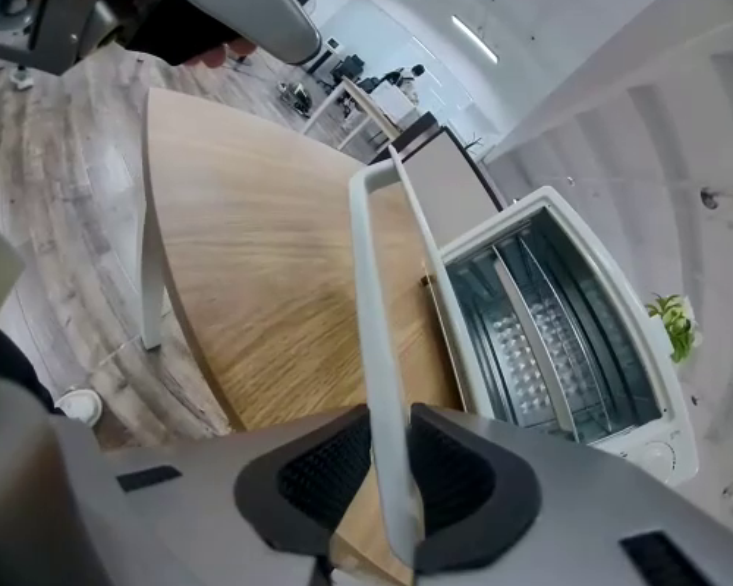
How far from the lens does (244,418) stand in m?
0.110

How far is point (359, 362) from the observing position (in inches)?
7.84

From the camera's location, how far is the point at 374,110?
1.533 m

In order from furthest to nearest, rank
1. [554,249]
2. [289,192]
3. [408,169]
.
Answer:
[408,169] > [554,249] > [289,192]

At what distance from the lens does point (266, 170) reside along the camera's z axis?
8.76 inches

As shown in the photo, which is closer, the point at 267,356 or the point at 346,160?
the point at 267,356

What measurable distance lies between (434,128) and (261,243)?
954 mm

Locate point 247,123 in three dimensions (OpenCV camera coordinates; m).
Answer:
(-0.157, -0.215, 0.232)

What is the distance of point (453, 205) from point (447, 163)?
0.162 m

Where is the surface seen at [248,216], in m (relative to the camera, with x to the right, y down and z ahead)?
(-0.103, -0.066, 0.179)

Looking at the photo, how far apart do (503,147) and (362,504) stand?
18.046 feet

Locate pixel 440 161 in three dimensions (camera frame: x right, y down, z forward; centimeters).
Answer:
(26.6, -49.3, 73.5)

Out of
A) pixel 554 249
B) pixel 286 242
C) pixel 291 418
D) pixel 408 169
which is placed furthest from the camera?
pixel 408 169

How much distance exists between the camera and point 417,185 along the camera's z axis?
31.75 inches

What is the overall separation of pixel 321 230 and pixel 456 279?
9.78 inches

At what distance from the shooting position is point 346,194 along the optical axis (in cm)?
35.0

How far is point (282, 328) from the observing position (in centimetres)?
15.8

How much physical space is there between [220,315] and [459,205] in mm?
860

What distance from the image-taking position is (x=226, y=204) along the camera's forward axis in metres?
0.166

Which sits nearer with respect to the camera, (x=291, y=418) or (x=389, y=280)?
(x=291, y=418)

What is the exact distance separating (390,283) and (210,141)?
275mm

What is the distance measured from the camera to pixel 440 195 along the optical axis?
78.9 centimetres

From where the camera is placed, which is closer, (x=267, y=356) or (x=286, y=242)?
(x=267, y=356)
